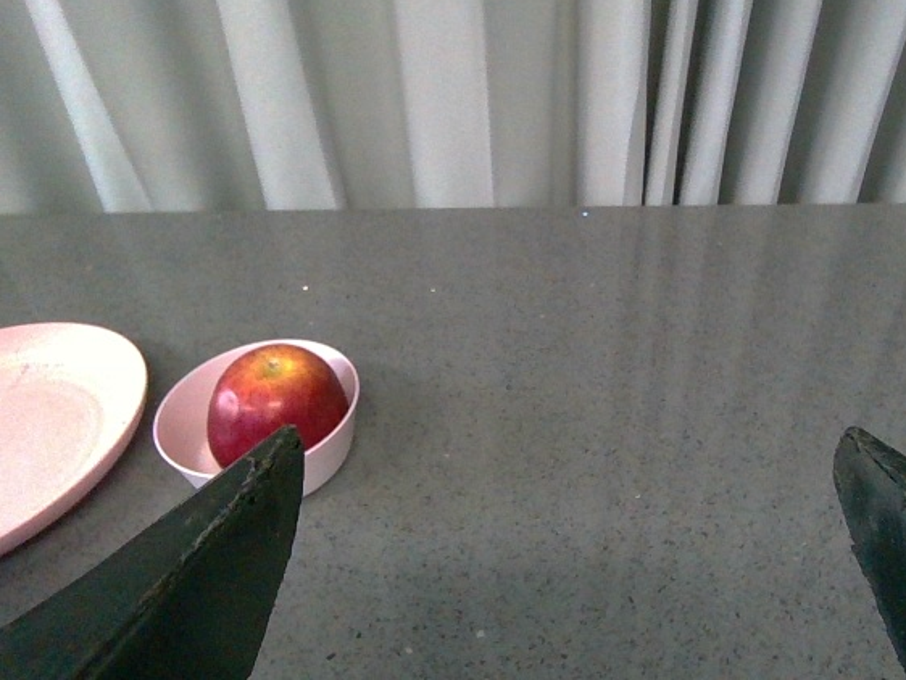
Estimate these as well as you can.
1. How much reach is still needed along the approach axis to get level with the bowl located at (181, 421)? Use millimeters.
230 millimeters.
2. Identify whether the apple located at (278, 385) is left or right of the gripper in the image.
Left.
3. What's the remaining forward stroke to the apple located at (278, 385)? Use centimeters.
21.3 centimeters.
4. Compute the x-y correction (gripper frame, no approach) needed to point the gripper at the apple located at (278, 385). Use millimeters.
144 millimeters to the left, 153 millimeters down.
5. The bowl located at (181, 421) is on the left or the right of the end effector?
Left.
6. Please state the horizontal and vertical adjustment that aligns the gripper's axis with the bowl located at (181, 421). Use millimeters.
217 millimeters to the left, 194 millimeters down.
